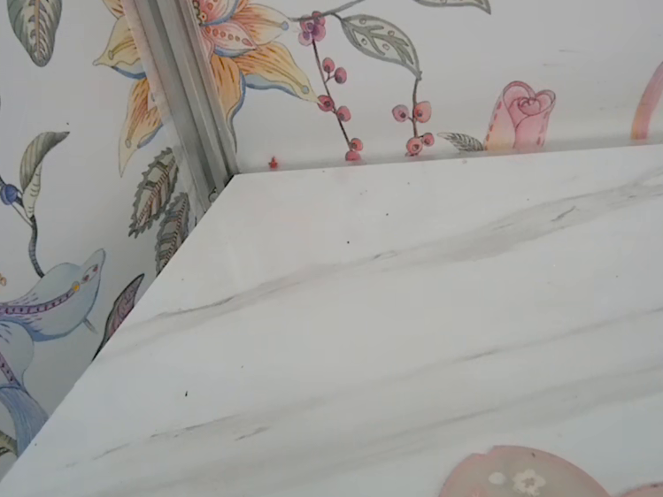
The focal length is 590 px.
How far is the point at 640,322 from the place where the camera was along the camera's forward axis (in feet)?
0.966

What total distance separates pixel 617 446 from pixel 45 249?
35.1cm

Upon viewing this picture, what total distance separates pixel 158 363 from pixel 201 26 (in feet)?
0.983

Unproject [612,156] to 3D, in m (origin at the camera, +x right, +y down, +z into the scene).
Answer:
(0.193, -0.060, 0.422)

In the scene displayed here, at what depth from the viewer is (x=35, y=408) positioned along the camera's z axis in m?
0.389

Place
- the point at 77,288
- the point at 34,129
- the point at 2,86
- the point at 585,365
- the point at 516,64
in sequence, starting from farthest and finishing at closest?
the point at 516,64 > the point at 77,288 > the point at 34,129 > the point at 2,86 > the point at 585,365

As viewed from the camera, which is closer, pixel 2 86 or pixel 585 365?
pixel 585 365

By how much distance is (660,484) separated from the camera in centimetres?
22.8

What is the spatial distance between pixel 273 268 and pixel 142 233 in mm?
156

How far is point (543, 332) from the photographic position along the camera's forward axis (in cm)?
30.1

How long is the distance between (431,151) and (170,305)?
26.1 cm

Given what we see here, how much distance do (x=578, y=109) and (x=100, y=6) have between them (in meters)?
0.377

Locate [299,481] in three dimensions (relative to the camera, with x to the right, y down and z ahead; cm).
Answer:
(-1.5, 9.3, 25.9)

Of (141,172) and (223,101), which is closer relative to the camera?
(141,172)

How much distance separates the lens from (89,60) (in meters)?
0.434

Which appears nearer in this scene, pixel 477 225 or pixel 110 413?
pixel 110 413

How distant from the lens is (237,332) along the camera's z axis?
34.9 centimetres

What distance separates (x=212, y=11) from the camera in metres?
0.504

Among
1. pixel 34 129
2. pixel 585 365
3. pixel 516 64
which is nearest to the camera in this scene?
pixel 585 365

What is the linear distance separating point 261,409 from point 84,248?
8.35 inches

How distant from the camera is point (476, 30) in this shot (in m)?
0.460

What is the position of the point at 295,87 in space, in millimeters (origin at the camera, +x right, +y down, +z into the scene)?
(-34, -134, 523)

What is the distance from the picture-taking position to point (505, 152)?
50.4 centimetres
